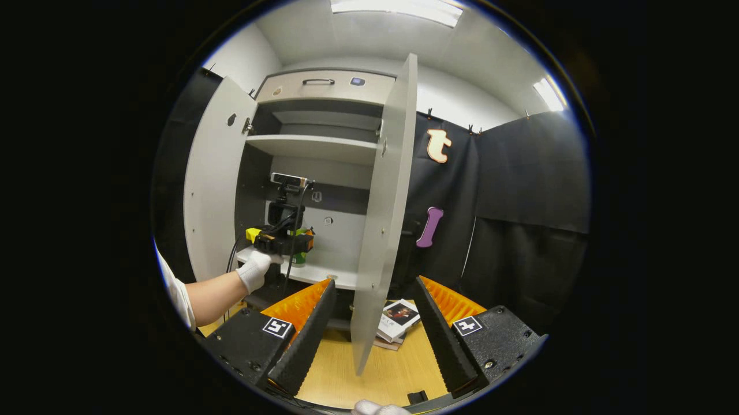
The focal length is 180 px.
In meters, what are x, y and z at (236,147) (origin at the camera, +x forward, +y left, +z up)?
(0.383, 0.444, 0.278)

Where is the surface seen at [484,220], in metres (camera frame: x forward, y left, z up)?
(0.976, -0.765, 0.006)

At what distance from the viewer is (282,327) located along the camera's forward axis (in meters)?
0.064

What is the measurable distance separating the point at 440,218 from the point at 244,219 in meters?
1.065

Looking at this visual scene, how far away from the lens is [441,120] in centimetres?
92.1

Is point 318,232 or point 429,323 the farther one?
point 318,232

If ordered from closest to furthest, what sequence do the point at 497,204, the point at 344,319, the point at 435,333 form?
1. the point at 435,333
2. the point at 344,319
3. the point at 497,204

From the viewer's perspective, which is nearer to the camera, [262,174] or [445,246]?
[262,174]

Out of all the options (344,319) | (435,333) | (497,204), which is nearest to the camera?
(435,333)

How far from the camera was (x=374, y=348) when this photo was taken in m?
0.484

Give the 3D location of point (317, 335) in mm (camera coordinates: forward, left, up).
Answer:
(84, 34, -84)

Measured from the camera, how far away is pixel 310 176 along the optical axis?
0.680m

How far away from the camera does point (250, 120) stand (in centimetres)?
38.1

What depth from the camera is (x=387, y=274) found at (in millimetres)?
226

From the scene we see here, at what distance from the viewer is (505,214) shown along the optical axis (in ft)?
2.620

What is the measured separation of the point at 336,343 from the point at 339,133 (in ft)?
3.273

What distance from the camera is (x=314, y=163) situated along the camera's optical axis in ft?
2.197

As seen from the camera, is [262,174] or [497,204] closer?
[262,174]

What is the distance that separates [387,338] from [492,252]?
861 millimetres

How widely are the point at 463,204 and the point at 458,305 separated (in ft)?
3.661

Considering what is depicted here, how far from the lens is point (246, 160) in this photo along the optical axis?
476 millimetres

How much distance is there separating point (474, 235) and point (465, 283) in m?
0.412

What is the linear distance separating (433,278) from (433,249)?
25.5 cm
